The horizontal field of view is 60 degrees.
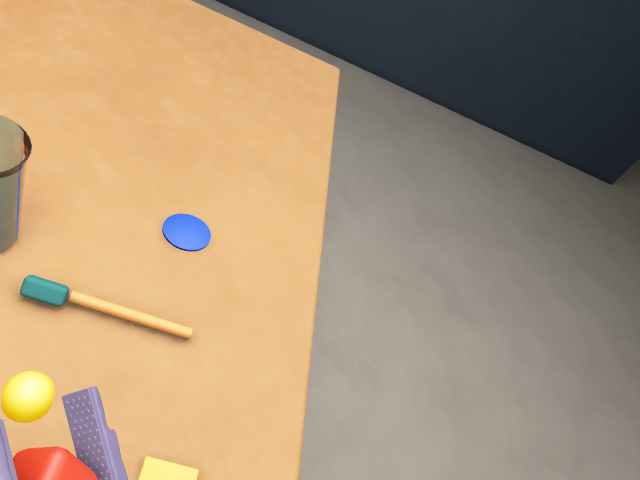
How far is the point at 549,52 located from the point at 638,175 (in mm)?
1588

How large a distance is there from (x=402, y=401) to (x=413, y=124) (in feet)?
6.107

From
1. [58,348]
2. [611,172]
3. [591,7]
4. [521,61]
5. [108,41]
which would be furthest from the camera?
[611,172]

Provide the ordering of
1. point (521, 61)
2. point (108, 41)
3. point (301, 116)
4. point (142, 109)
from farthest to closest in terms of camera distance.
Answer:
point (521, 61)
point (301, 116)
point (108, 41)
point (142, 109)

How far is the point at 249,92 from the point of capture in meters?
1.156

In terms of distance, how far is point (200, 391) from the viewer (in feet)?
2.172

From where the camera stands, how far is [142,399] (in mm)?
626

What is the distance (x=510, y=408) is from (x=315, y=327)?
0.787 meters

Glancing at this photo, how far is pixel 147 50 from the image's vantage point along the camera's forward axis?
3.612ft

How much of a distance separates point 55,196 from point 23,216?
0.186ft

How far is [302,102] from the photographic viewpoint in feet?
4.004

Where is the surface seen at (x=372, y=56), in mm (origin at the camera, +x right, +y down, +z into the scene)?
(321, -1121, 3364)

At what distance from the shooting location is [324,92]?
1.294 metres

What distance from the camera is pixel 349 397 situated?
5.706ft

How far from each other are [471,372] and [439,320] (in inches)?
9.11

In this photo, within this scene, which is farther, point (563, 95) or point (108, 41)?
point (563, 95)

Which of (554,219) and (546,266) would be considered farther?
(554,219)

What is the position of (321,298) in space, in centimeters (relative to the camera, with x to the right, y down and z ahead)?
(0.5, 21.0, 197.4)

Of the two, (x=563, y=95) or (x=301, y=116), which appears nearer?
(x=301, y=116)

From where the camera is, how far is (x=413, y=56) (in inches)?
131.70

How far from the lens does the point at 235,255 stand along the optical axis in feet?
2.731

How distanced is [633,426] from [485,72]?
213.9 cm

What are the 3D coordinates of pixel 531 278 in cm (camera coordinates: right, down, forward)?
(101.4, 18.5, 264.0)
